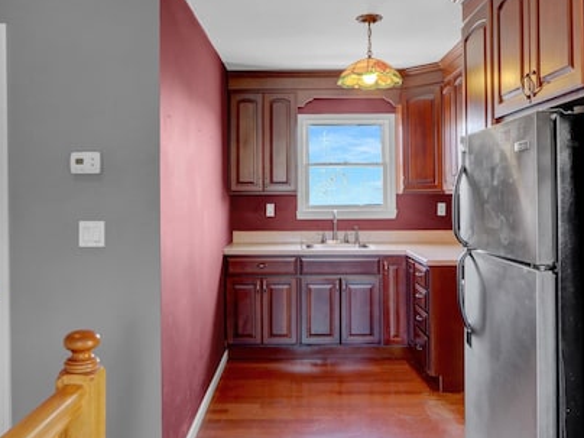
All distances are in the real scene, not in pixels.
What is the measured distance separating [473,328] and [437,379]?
74.3 inches

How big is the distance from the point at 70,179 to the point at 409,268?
114 inches

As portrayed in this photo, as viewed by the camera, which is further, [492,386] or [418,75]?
[418,75]

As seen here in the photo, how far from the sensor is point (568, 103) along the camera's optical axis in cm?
187

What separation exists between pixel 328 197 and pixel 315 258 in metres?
0.82

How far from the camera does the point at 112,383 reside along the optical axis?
241cm

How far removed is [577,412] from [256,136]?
3.72 meters

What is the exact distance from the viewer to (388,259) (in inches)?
182

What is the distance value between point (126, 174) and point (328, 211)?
2996 millimetres

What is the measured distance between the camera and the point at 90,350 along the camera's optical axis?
1.32 metres

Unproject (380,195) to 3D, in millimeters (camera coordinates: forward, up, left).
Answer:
(5222, 210, -819)

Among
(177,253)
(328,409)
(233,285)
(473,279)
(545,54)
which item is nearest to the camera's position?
(545,54)

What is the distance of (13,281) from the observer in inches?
95.1

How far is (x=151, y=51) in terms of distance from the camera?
2440mm

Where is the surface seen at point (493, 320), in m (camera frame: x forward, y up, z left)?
(2.06, -0.37, -0.74)

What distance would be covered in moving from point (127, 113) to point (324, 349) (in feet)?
9.76

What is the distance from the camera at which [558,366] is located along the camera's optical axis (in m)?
1.68

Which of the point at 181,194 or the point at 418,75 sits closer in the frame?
the point at 181,194

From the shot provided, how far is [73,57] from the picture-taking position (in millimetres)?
2440

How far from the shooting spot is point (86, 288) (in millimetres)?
2417

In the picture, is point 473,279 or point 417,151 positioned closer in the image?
point 473,279

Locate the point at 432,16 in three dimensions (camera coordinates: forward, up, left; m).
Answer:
(3.45, 1.21, -0.85)

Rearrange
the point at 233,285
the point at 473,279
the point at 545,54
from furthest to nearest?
the point at 233,285 > the point at 473,279 > the point at 545,54
